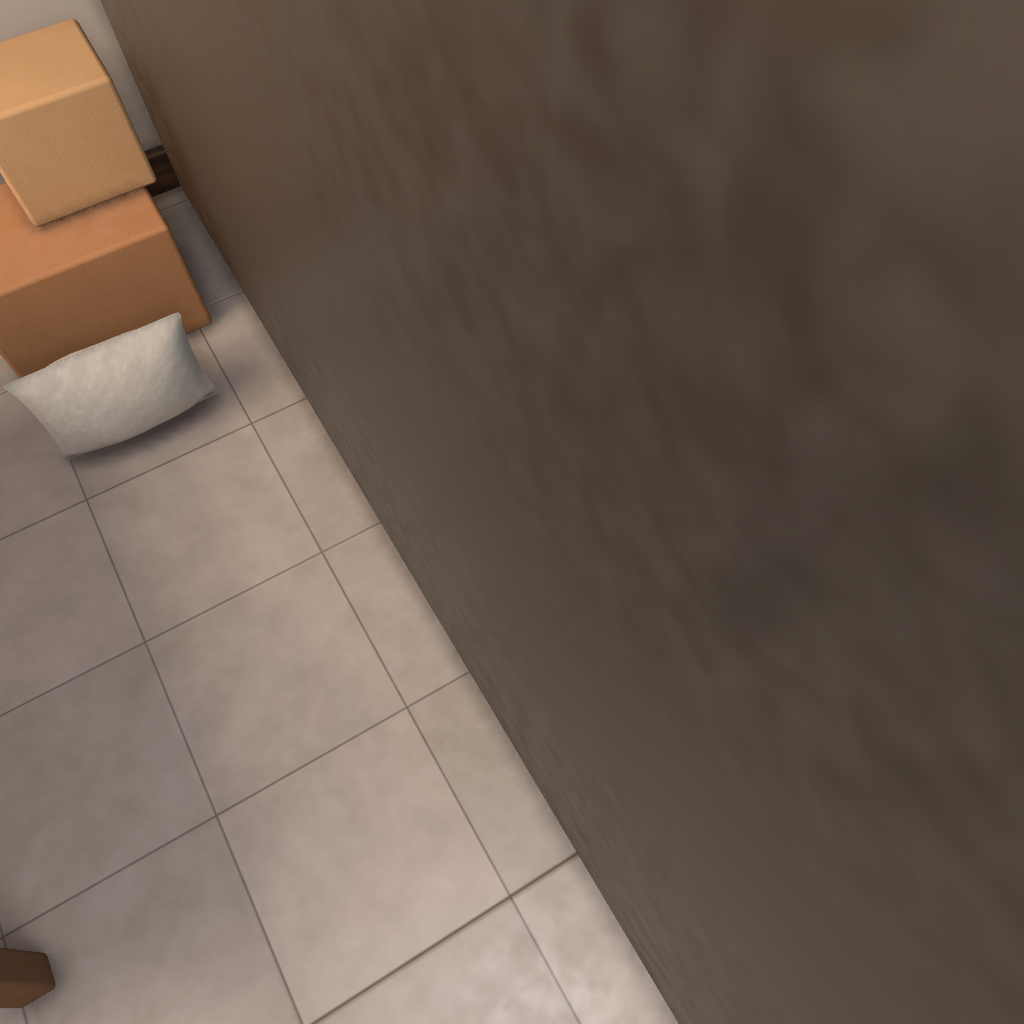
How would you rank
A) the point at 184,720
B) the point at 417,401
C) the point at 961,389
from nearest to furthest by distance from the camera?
the point at 961,389
the point at 417,401
the point at 184,720

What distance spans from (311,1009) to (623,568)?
1.311m

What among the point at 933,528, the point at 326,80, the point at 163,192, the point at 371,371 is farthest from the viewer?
the point at 163,192

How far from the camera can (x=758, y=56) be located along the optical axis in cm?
29.8

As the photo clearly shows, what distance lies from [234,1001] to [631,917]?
2.403ft

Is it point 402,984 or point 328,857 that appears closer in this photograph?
point 402,984

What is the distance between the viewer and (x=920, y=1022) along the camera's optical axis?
568 mm

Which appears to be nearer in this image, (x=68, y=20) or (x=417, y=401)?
(x=417, y=401)

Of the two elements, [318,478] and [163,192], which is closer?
[318,478]

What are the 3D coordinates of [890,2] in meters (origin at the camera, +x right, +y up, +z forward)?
(0.104, 0.140, 0.244)

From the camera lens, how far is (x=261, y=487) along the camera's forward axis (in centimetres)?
210.7

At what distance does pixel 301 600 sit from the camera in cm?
196.1

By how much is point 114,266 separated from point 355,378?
1.031 metres

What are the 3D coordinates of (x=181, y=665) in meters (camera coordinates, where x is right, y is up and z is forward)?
(-0.706, -0.328, 1.893)

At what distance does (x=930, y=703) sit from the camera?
0.388 metres

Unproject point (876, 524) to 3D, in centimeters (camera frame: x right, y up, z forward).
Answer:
(14.9, -0.5, 36.2)

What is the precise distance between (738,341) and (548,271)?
18.0 centimetres

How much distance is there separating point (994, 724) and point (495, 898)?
57.78 inches

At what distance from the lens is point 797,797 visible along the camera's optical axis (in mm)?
575

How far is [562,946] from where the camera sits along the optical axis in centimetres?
161.5

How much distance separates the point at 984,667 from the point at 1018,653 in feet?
0.075

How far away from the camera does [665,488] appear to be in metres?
0.532

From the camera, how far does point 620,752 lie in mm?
967
